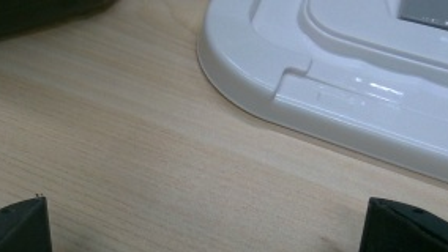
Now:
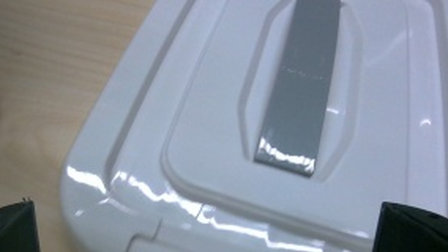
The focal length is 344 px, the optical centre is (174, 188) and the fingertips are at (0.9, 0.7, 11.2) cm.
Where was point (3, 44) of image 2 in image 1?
out of view
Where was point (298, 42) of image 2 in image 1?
out of view
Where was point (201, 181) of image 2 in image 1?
[348, 32]
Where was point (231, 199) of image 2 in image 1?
[381, 48]
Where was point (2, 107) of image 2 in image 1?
out of view
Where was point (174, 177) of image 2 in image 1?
[318, 27]
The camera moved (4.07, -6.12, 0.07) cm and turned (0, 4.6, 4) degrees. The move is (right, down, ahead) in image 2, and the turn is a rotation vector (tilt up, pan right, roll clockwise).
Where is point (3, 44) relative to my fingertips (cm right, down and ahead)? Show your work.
In image 1: out of view, so can't triangulate
Depth by eye ≈ 18.3 cm
Right of the camera = (x - centre x) · depth / focal length = (3 - 174) · 18.3 / 344 = -9.1 cm
Down from the camera = (y - centre y) · depth / focal length = (44 - 188) · 18.3 / 344 = -7.7 cm
From the fingertips = (right, down, depth) - fingertips = (-9.1, -7.7, 18.3) - (0.9, 0.7, 11.2) = (-10.0, -8.4, 7.1) cm
Between the fingers? no
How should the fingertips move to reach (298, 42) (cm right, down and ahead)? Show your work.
In image 1: out of view, so can't triangulate
Depth by eye ≈ 17.9 cm
Right of the camera = (x - centre x) · depth / focal length = (298 - 174) · 17.9 / 344 = 6.5 cm
Down from the camera = (y - centre y) · depth / focal length = (42 - 188) · 17.9 / 344 = -7.6 cm
From the fingertips = (right, down, depth) - fingertips = (6.5, -7.6, 17.9) - (0.9, 0.7, 11.2) = (5.6, -8.3, 6.7) cm
Between the fingers? no
